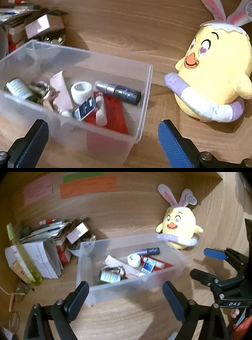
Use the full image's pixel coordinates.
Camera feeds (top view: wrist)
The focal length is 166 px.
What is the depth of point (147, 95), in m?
0.21
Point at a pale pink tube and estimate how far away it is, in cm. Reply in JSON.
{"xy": [61, 92], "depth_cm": 29.7}
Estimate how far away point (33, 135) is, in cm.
8.8
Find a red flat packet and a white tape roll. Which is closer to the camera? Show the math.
Red flat packet: pixel (116, 116), depth ~ 25.1 cm
White tape roll: pixel (80, 90), depth ~ 29.8 cm
Compare the depths: 25.1 < 29.8
Closer: red flat packet
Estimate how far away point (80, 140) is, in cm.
19.4
